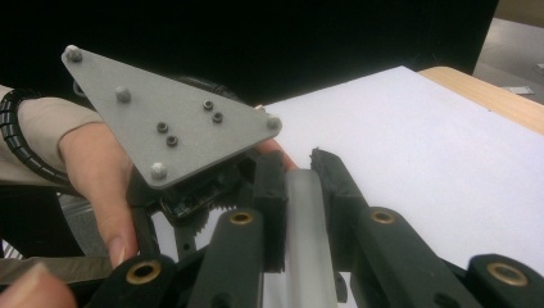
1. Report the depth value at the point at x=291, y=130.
~43.0 cm
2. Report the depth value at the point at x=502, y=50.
~192.9 cm
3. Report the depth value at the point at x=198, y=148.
~11.9 cm
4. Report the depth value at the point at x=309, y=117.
~44.9 cm
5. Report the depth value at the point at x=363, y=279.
~7.1 cm
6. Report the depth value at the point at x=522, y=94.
~150.6 cm
